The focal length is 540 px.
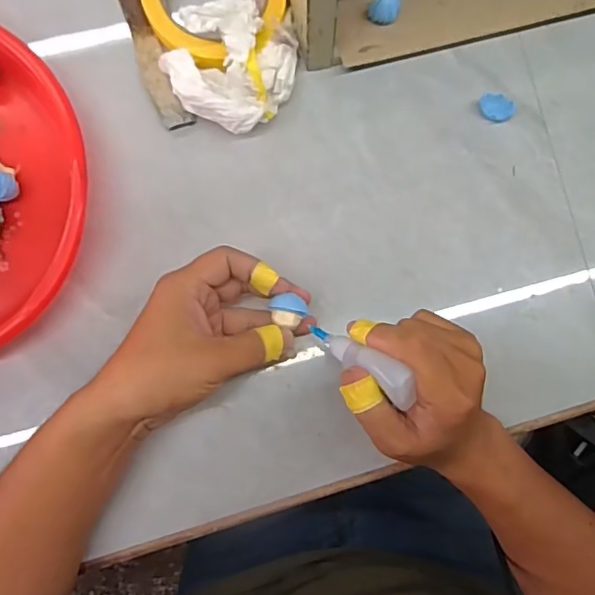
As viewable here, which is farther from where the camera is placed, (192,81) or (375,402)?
(192,81)

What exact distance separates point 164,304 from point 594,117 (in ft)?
1.226

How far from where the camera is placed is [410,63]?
0.446m

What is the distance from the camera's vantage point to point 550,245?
1.383ft

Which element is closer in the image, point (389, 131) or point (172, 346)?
point (172, 346)

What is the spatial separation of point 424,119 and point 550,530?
1.108ft

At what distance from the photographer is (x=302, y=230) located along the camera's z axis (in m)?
0.432

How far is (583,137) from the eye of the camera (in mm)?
438

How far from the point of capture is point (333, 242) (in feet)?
1.416

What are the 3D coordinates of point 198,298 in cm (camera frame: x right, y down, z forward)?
(-6.3, 0.2, 36.3)

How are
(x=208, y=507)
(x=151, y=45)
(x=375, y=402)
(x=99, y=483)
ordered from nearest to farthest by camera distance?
(x=375, y=402)
(x=99, y=483)
(x=208, y=507)
(x=151, y=45)

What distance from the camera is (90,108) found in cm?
44.4

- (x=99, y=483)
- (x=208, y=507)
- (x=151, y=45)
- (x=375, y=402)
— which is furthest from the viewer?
(x=151, y=45)

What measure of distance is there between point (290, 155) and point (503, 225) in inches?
7.03

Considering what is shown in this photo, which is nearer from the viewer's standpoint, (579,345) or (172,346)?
(172,346)

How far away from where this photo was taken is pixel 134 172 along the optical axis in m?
0.437

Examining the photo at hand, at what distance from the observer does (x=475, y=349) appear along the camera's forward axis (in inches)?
13.28

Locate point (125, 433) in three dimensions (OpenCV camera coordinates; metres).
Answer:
(-0.109, 0.089, 0.353)

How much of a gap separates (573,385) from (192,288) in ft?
1.011

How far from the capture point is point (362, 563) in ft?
1.658

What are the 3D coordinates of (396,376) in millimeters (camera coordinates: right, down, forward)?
(59, 47, 310)

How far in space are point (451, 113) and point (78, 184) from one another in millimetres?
286

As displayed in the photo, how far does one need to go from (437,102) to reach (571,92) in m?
0.113
